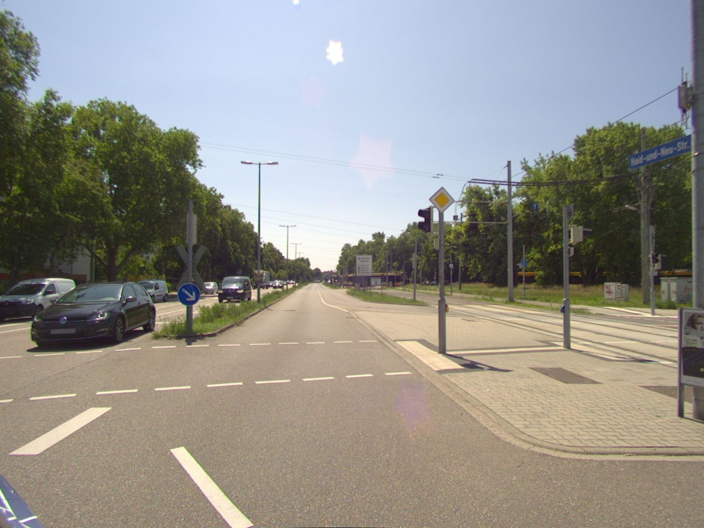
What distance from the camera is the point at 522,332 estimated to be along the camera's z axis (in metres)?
14.0

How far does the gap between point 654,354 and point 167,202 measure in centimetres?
4316

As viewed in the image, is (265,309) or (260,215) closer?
(265,309)

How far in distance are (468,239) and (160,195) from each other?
123 ft

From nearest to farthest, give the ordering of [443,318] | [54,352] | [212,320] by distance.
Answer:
[54,352], [212,320], [443,318]

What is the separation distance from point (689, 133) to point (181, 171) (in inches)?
1819

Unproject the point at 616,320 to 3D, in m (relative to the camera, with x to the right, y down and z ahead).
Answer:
(11.34, 2.37, 19.17)

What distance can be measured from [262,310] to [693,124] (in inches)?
760

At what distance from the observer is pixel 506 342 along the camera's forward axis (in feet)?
38.0

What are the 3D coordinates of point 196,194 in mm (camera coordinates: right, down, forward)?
(-16411, -7105, 45883)

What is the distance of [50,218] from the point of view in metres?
31.9

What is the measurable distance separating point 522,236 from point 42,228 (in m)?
46.9

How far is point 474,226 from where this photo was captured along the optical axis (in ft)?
191

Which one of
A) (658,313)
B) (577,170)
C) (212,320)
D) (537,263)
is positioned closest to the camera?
(212,320)

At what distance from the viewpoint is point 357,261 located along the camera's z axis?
2011 inches

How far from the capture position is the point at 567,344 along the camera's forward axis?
1101 cm

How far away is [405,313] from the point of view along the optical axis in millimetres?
21450

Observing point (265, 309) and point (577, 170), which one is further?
point (577, 170)

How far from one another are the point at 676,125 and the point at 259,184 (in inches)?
947

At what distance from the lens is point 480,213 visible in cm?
5700

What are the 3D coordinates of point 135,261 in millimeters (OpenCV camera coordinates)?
(-27830, -342, 55586)

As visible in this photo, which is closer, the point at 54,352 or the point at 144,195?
the point at 54,352

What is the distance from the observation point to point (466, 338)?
12.2 m
